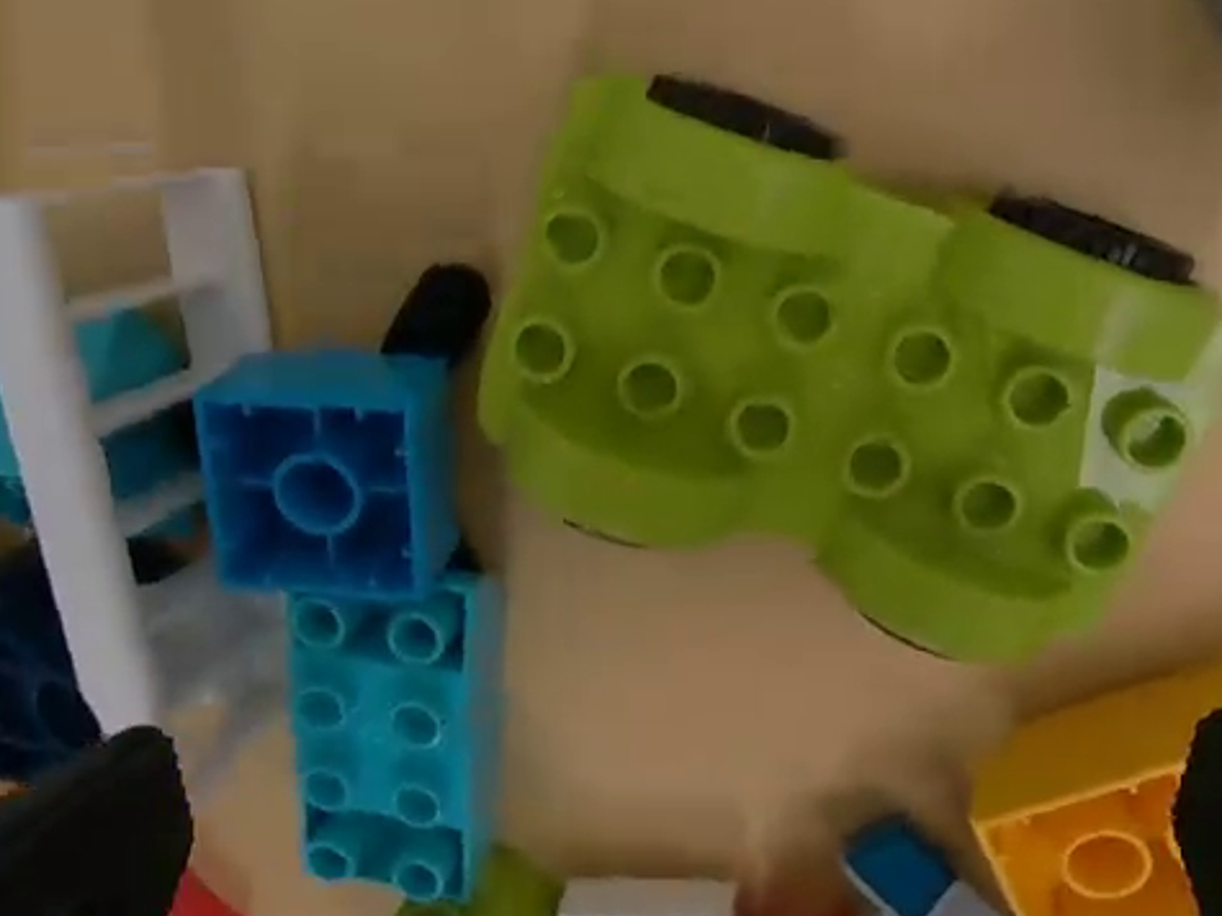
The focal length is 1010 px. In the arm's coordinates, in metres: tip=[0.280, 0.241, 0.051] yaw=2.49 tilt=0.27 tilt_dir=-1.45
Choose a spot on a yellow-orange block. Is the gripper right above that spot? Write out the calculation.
Yellow-orange block: at (1148, 752)
Where the gripper would land: (745, 547)
Offset right in the picture ≈ 0.062 m
Offset up in the picture ≈ -0.035 m
Picture right, in the arm's axes = (cos(yaw), sin(yaw)) = (cos(2.49), sin(2.49)) = (-0.795, 0.606)
Picture up, in the arm's axes = (-sin(yaw), cos(yaw)) = (-0.606, -0.795)
Move = offset right × picture right + offset up × picture up = 0.062 × (-0.795, 0.606) + (-0.035) × (-0.606, -0.795) = (-0.028, 0.065) m
Goal = tip + move = (0.280, 0.241) + (-0.028, 0.065) = (0.252, 0.306) m
Length of the move = √((-0.028)² + 0.065²) = 0.071 m
Lined up (within 0.02 m)? 0.071 ≥ 0.02, so no
